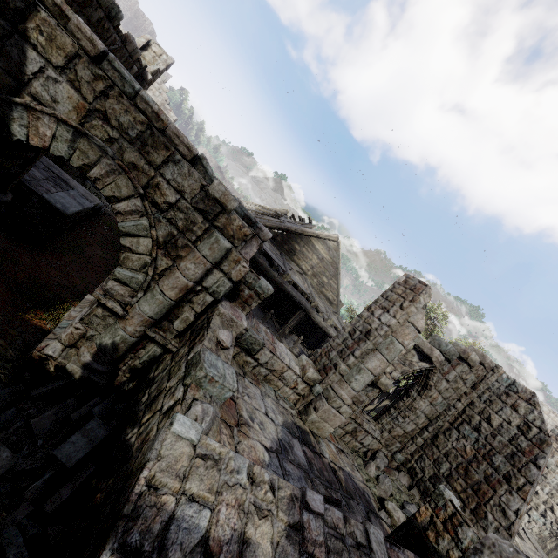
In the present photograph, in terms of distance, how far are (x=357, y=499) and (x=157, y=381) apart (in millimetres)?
6086

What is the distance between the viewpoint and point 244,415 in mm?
5781

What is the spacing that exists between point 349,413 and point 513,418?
5.94 m

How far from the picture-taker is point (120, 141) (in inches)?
174

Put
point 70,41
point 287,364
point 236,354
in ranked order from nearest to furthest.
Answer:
point 70,41
point 236,354
point 287,364

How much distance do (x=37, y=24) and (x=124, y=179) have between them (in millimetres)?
2097

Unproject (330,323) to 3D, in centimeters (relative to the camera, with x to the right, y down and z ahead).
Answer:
(294, 250, 1582)

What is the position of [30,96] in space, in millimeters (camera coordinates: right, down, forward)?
(-3551, -2606, 3980)

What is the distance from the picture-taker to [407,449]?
10.6m

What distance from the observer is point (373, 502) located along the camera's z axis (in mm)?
7926

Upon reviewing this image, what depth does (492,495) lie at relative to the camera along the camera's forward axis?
8.50 m

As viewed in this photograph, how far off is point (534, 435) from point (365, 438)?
202 inches

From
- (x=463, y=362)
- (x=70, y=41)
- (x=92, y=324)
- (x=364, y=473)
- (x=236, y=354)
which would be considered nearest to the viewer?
(x=70, y=41)

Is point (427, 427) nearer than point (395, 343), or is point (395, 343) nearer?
point (395, 343)

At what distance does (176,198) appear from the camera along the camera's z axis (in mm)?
4898

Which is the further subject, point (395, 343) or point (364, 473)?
point (364, 473)

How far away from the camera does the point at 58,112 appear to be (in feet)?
13.5

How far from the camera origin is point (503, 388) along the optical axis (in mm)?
10148

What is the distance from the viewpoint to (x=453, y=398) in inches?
417

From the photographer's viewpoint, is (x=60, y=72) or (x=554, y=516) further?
(x=554, y=516)

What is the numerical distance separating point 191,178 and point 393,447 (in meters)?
11.7

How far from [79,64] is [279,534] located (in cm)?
633

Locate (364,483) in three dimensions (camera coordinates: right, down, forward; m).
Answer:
(2.61, 6.22, 8.49)
